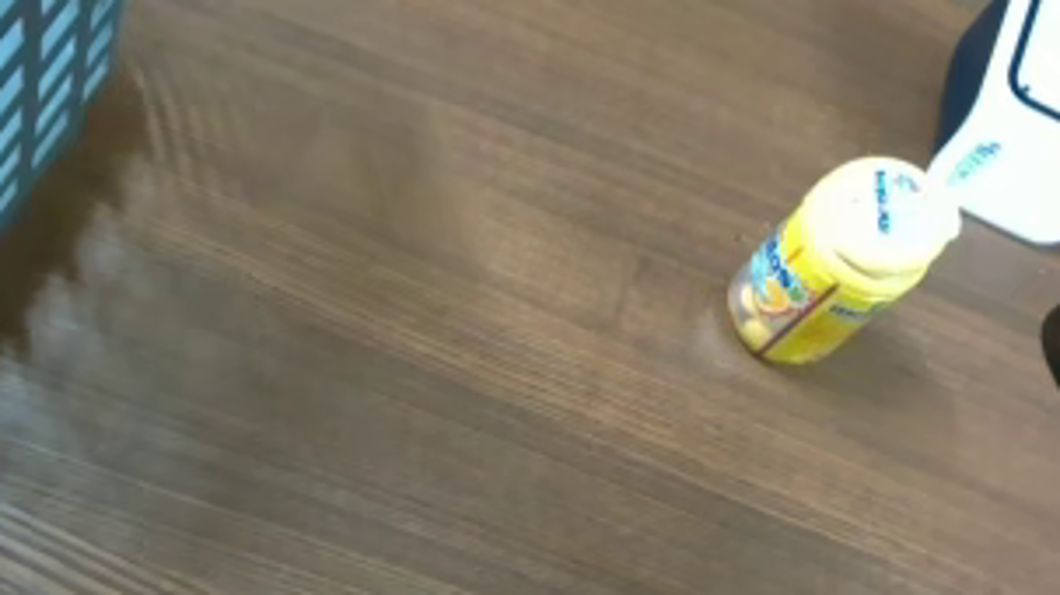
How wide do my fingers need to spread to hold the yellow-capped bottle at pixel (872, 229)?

I'd say 5 centimeters.

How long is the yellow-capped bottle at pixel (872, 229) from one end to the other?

Estimated 11 centimeters.

